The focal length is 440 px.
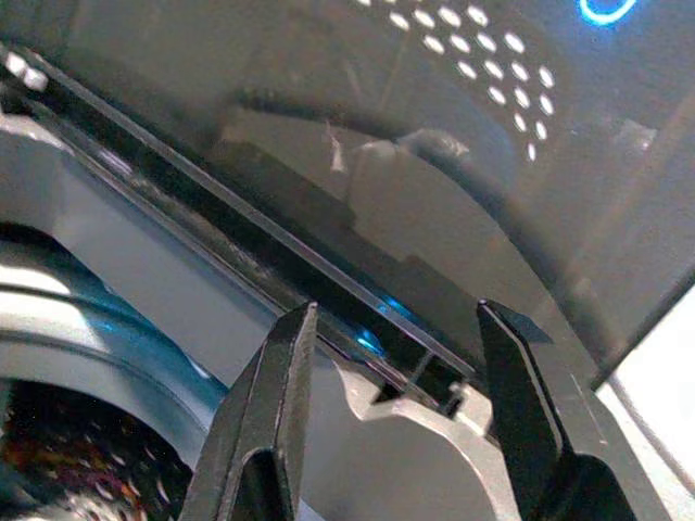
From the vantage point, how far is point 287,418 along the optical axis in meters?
0.072

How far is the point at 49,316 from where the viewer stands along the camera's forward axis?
31.3 centimetres

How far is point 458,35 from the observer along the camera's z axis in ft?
0.561

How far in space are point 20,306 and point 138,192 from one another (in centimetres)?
16.9

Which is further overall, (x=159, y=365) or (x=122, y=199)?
(x=159, y=365)

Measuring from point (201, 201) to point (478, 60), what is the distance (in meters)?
0.143

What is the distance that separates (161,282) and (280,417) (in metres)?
0.171

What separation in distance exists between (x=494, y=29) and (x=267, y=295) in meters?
0.142

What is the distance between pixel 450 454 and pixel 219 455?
0.362ft

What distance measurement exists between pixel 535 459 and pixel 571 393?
0.013 m

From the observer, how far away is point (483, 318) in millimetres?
103

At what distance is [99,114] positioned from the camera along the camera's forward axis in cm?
23.9

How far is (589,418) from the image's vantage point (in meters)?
0.070

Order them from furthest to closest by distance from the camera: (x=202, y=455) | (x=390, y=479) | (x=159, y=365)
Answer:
(x=159, y=365) → (x=390, y=479) → (x=202, y=455)

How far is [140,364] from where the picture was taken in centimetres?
30.9

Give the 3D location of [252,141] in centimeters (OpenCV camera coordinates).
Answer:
(-4.8, -5.6, 21.5)

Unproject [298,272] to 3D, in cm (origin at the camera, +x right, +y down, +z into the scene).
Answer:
(-2.3, 0.8, 19.7)

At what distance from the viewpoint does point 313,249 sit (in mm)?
206

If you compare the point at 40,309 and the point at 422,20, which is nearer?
the point at 422,20

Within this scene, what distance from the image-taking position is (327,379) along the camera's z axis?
0.172m

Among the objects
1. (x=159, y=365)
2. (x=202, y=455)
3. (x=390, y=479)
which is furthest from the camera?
(x=159, y=365)

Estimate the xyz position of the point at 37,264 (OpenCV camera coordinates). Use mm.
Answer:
(-216, 7, 298)

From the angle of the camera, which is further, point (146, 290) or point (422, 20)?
point (146, 290)
